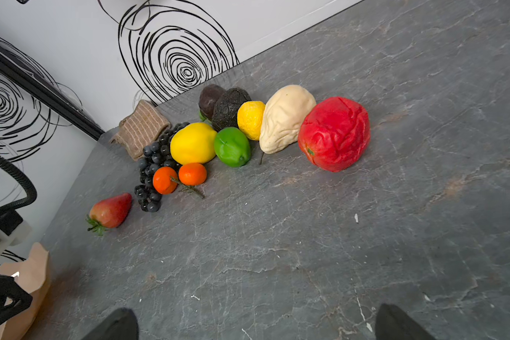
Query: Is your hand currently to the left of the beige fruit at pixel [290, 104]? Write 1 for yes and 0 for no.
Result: 1
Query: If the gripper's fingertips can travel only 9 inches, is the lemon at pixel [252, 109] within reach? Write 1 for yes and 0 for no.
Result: 0
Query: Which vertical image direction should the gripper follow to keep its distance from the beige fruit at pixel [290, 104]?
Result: Down.
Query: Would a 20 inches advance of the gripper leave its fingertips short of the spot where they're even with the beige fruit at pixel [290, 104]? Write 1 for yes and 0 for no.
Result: 0
